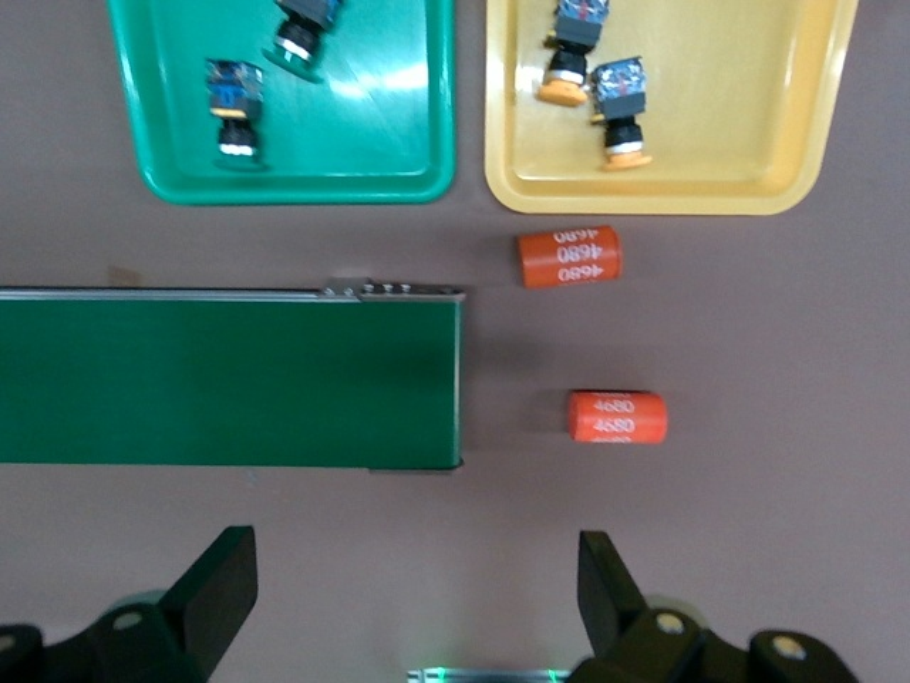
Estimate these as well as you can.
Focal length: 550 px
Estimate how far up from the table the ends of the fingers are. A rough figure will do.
35 cm.
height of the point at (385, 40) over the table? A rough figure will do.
0 cm.
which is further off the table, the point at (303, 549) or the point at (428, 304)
The point at (428, 304).
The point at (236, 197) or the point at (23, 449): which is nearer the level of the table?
The point at (236, 197).
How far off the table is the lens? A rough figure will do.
48 cm.
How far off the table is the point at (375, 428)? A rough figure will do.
7 cm.
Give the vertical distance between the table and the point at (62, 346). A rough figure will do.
7 cm.
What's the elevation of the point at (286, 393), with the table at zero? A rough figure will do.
7 cm.
